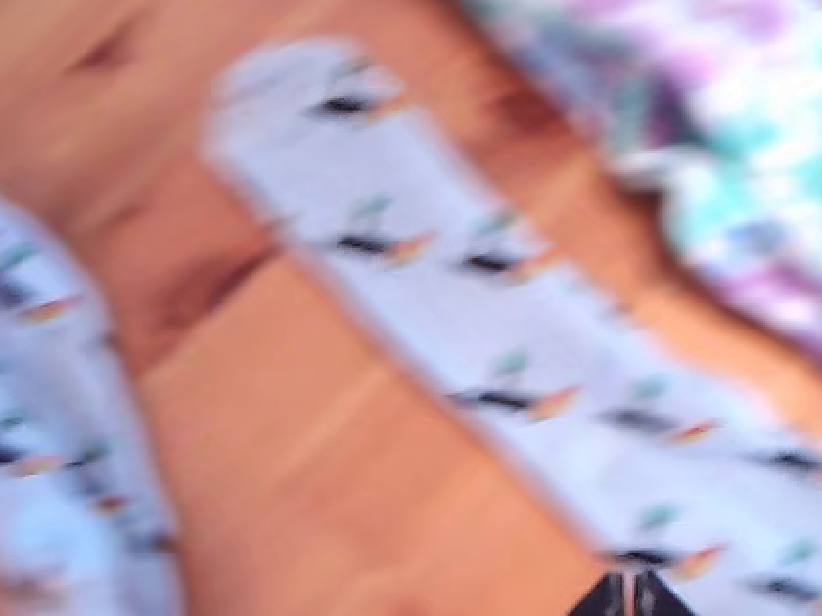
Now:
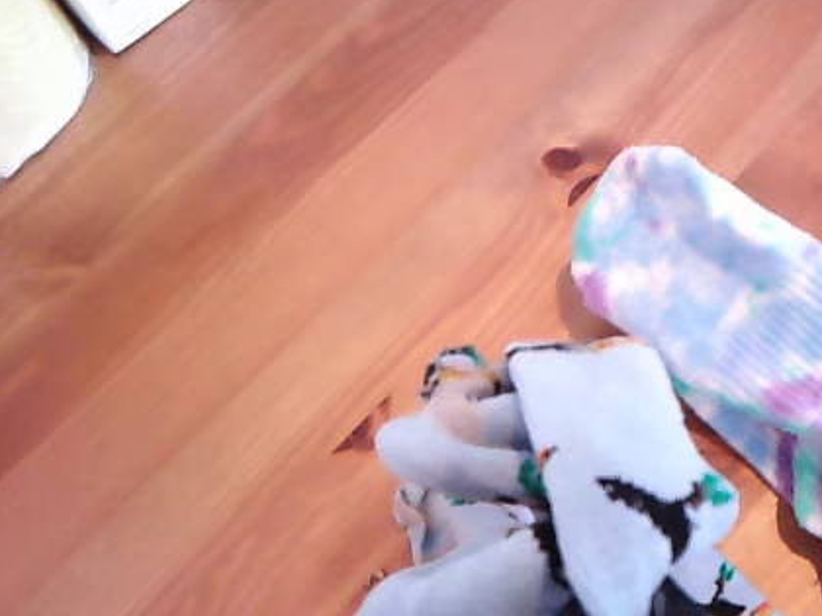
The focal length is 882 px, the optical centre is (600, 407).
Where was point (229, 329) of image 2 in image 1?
out of view
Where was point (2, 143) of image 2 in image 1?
out of view
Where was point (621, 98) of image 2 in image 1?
out of view
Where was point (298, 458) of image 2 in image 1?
[26, 78]
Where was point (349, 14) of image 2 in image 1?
out of view
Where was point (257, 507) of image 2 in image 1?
out of view
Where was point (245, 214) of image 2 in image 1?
out of view
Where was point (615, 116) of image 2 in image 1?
out of view
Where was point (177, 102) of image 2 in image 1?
out of view
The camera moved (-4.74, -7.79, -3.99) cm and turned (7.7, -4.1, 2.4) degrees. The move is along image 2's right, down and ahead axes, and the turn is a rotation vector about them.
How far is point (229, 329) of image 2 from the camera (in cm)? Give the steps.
Match in image 1: out of view, so can't triangulate
Depth by eye: about 36.6 cm
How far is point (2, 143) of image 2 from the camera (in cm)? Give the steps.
Match in image 1: out of view, so can't triangulate
Depth by eye: about 38.4 cm
